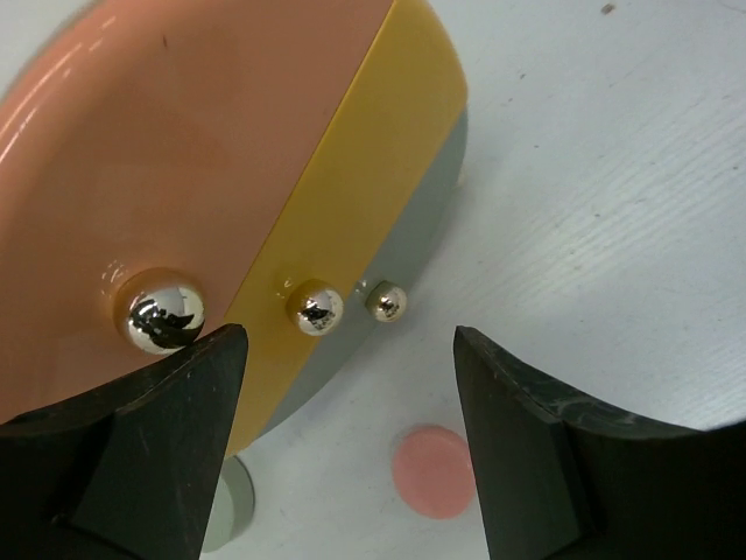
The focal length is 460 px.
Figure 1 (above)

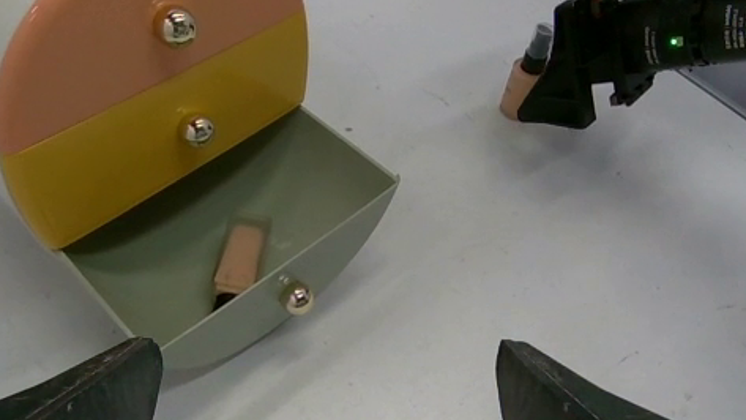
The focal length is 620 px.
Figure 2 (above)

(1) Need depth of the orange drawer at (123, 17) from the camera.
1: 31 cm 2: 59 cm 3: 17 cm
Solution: 1
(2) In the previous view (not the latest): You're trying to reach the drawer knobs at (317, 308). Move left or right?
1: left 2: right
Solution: 1
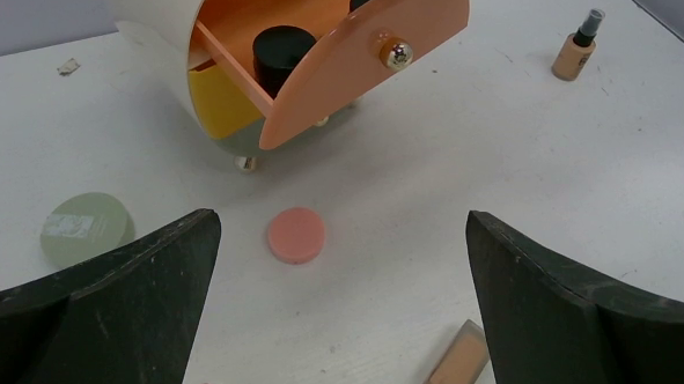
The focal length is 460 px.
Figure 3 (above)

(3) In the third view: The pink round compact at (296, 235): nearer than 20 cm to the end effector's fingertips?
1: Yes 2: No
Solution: 2
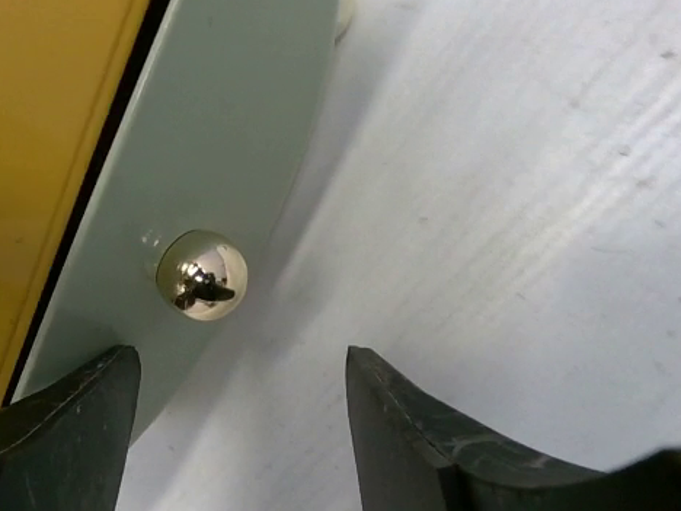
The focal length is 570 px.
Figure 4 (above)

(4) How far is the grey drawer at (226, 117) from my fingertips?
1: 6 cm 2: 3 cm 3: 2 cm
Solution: 1
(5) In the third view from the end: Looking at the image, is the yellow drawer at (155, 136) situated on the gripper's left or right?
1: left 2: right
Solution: 1
